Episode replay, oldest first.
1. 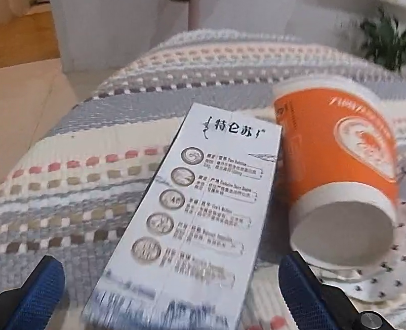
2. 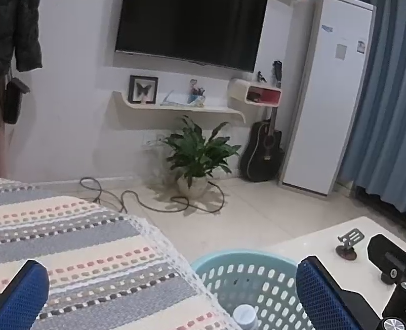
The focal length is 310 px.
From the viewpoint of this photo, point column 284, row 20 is 2.338 m away.
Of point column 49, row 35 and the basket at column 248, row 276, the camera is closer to the basket at column 248, row 276.
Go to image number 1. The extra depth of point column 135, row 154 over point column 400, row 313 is 0.055 m.
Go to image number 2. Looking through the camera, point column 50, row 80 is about 1.549 m away.
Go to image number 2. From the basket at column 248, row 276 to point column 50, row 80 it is 1.526 m.
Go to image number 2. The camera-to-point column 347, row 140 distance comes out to 2.412 m.
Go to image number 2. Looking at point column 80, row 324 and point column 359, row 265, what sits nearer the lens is point column 80, row 324.
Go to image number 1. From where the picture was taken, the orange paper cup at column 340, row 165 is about 0.125 m away.
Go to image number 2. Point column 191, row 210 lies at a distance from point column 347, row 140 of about 1.451 m.
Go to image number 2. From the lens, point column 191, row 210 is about 1.967 m away.
